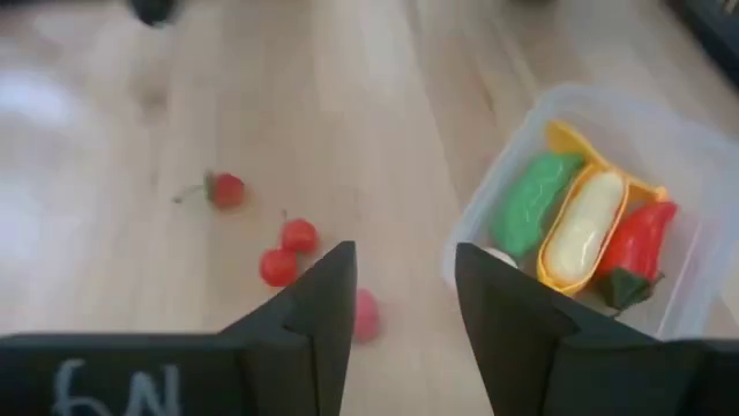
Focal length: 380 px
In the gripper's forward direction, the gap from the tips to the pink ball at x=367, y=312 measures 0.095 meters.
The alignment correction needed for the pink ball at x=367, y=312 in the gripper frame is 0.011 meters left and 0.084 meters down.
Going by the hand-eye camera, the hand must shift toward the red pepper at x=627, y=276 down.
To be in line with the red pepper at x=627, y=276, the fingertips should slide 0.141 meters right.
